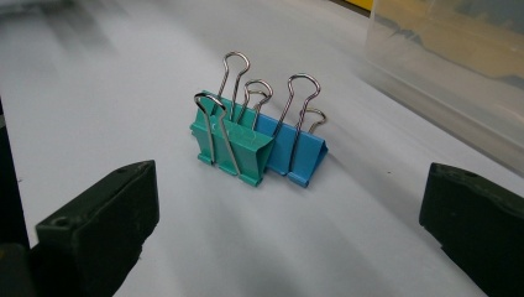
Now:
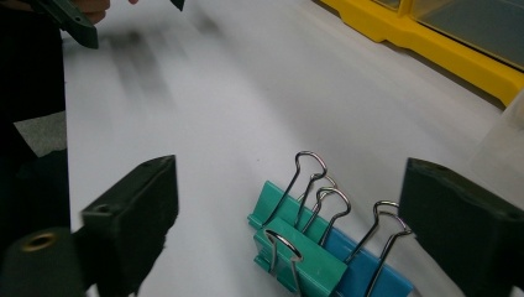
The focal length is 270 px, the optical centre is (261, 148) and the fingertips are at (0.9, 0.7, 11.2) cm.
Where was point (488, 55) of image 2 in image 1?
out of view
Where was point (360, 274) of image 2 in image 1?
[285, 145]
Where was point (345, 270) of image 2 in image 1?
[271, 140]
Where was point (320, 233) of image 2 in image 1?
[250, 120]
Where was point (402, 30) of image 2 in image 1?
out of view
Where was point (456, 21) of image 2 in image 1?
out of view
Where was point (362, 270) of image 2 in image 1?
[286, 141]
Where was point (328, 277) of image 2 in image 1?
[256, 143]
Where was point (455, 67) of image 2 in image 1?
out of view
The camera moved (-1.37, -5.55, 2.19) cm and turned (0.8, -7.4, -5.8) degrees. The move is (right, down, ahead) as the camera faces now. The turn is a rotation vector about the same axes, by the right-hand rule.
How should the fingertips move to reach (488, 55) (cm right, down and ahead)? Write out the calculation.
In image 1: out of view, so can't triangulate
Depth by eye ≈ 18.0 cm
Right of the camera ≈ 15.3 cm
Down from the camera ≈ -6.3 cm
Offset = (right, down, depth) − fingertips = (15.3, -6.3, 18.0) − (0.9, 0.7, 11.2) = (14.4, -7.0, 6.8) cm
If I closed now, would that point be between the fingertips? no
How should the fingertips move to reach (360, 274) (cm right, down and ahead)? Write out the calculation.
In image 1: (285, 145)
Lens distortion: small
Without the rotation = (285, 145) rotated by (-0.8, 7.4, 5.8) degrees = (321, 153)
Parallax in y = 153 − 274 = -121 px
Pixels from centre = 153 − 148 = 5 px
Depth = (focal length × move down − pixels from centre × move ahead) / parallax = (270 × (-5.55) − 5 × 2.19) / (-121) = (-1498.5 − 10.95) / (-121) = -1509.45 / (-121) = 12.5 cm
Right of the camera = (x − centre x) × depth / focal length = (360 − 261) × 12.5 / 270 = 4.6 cm
Down from the camera = (y − centre y) × depth / focal length = (274 − 148) × 12.5 / 270 = 5.8 cm
Offset = (right, down, depth) − fingertips = (4.6, 5.8, 12.5) − (0.9, 0.7, 11.2) = (3.7, 5.1, 1.3) cm
If I closed now, would that point be between the fingertips? no
